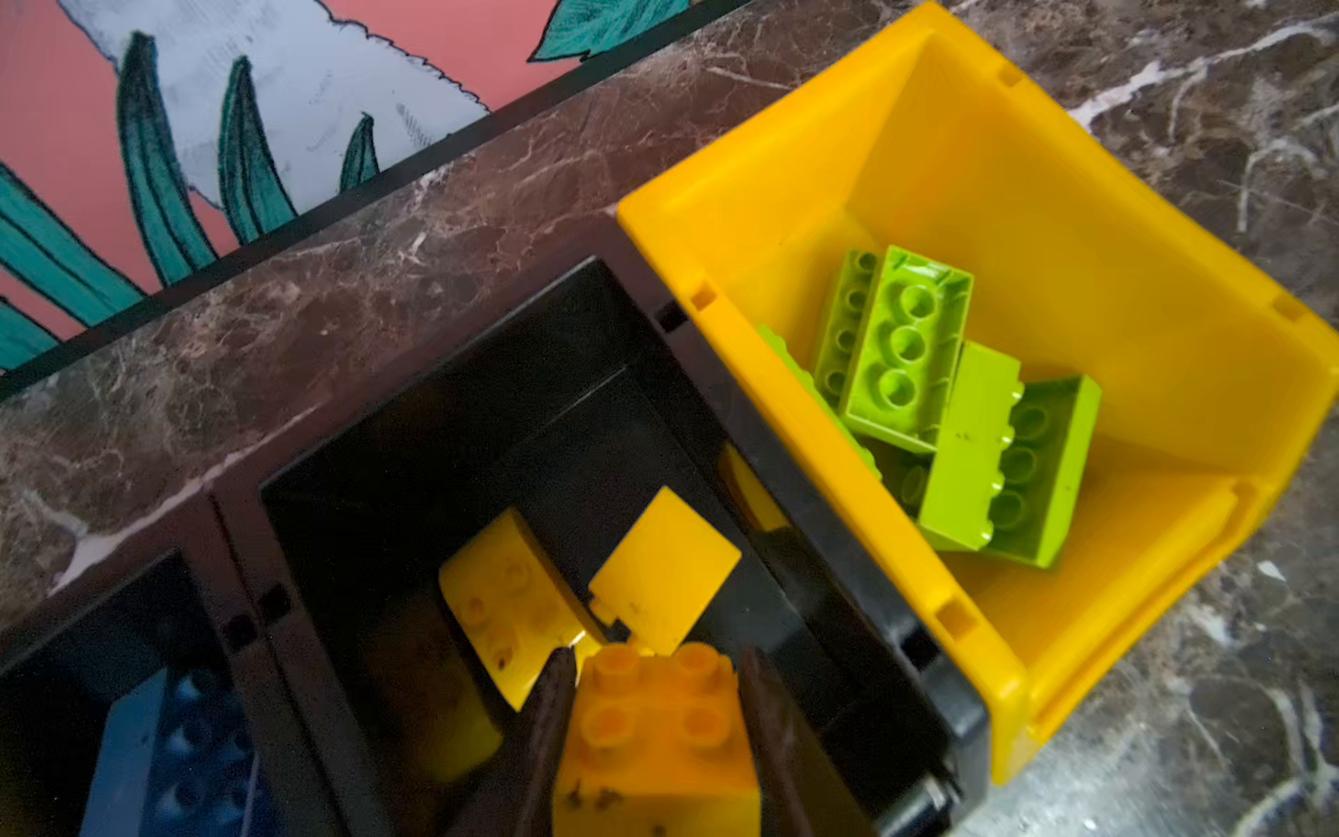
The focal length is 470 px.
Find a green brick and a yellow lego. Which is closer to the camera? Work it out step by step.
Green brick: at (1053, 416), depth ≈ 15.8 cm
Yellow lego: at (657, 774), depth ≈ 6.5 cm
Comparison: 6.5 < 15.8
Answer: yellow lego
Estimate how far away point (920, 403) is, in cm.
16.1
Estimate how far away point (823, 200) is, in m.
0.191
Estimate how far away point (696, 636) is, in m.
0.171
